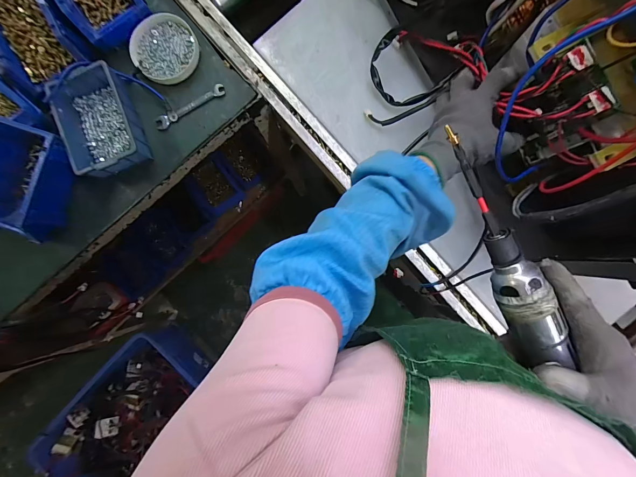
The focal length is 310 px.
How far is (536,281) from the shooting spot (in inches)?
9.62

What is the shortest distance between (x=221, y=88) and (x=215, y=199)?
1.434 ft

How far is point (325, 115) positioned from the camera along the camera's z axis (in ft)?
1.67

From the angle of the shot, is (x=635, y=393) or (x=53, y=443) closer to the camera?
(x=635, y=393)

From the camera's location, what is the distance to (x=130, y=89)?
49.3 cm

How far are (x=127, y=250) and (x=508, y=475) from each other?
1049 mm

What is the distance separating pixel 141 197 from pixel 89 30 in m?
0.26

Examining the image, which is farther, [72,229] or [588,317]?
[72,229]

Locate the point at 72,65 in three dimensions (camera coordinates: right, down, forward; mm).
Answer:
(-369, -261, 465)

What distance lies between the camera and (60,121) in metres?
0.47

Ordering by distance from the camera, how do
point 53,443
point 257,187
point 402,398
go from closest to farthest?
point 402,398 < point 257,187 < point 53,443

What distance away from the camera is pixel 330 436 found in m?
0.15

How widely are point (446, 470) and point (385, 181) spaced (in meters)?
0.24

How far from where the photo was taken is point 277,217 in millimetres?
1144

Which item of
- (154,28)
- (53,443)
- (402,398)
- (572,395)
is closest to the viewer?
(402,398)

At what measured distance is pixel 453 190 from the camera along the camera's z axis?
481 millimetres

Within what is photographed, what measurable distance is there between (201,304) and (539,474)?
4.411 ft

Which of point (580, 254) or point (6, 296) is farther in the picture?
point (6, 296)

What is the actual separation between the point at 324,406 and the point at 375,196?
0.679 ft

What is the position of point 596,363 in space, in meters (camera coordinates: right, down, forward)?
(0.222, 0.099, 0.245)

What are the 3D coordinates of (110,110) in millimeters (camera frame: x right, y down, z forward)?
(-339, -209, 504)

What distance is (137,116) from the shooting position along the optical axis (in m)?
0.50

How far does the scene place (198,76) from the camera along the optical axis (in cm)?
50.2
